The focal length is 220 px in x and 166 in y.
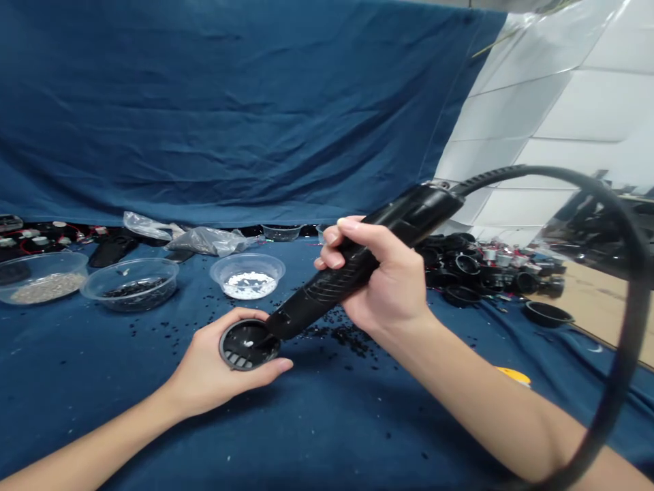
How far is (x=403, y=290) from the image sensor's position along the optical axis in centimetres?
14.1

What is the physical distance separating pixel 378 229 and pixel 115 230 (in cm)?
72.3

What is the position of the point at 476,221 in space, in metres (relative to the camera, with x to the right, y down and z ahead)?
(0.375, -0.082, 0.630)

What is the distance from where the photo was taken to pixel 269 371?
0.607 feet

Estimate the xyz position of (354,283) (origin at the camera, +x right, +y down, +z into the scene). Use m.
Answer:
(0.021, 0.040, 0.178)

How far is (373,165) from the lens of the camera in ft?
2.073

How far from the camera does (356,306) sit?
173mm

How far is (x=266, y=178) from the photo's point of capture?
1.875ft

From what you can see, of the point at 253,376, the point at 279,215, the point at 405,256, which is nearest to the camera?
the point at 405,256

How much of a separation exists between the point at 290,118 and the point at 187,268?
517mm

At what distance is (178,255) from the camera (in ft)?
1.655

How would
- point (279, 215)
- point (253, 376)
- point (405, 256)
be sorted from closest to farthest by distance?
point (405, 256) < point (253, 376) < point (279, 215)

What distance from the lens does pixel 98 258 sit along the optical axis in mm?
413

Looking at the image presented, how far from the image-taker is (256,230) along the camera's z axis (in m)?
0.661

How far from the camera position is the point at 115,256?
43.7cm

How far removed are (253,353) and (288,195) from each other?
54.8 centimetres

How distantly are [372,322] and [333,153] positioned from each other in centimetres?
56.9

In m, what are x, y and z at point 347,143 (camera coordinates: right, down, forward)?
(0.049, -0.344, 0.569)

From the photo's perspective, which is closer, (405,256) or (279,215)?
(405,256)

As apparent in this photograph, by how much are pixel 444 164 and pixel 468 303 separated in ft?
1.599

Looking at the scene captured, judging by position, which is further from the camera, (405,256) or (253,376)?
(253,376)

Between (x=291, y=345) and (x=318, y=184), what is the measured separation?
0.541m
